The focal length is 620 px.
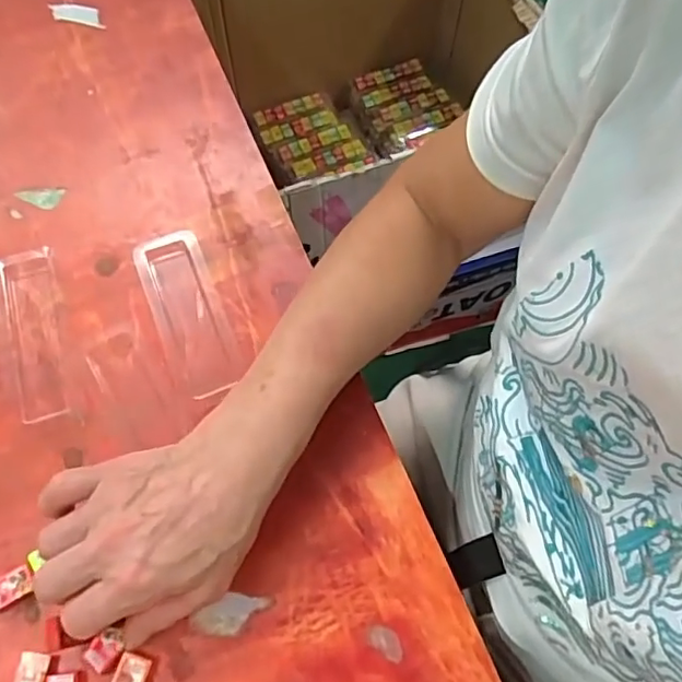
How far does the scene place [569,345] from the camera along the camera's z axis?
0.257 metres

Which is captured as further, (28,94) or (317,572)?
(28,94)

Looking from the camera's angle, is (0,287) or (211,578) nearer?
(211,578)

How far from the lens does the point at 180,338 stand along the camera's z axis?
0.437m

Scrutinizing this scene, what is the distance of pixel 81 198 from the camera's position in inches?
18.98

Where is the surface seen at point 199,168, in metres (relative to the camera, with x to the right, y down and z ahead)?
(-0.116, -0.142, 0.503)

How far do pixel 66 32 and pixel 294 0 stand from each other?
39.4 cm

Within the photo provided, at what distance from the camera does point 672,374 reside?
0.210 metres

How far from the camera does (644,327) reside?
0.219 m

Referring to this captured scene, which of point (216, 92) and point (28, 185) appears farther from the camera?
point (216, 92)

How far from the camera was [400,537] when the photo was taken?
0.382 m

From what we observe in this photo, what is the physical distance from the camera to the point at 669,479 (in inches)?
9.58

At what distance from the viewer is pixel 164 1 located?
0.579 meters

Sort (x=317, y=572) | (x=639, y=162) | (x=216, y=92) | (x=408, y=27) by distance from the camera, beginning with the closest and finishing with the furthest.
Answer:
(x=639, y=162), (x=317, y=572), (x=216, y=92), (x=408, y=27)

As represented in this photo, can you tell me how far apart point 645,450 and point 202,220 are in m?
0.346

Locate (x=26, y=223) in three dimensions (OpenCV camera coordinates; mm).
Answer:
(-241, -90, 473)

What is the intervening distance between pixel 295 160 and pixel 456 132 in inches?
25.42

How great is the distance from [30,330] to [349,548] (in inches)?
10.44

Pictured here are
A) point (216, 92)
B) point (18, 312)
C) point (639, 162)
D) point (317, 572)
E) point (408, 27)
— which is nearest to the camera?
point (639, 162)

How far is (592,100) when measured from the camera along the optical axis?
24.5 centimetres

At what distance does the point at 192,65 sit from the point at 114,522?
1.344 ft

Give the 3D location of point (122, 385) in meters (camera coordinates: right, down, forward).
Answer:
(-0.147, 0.029, 0.421)

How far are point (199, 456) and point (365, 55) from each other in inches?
33.77
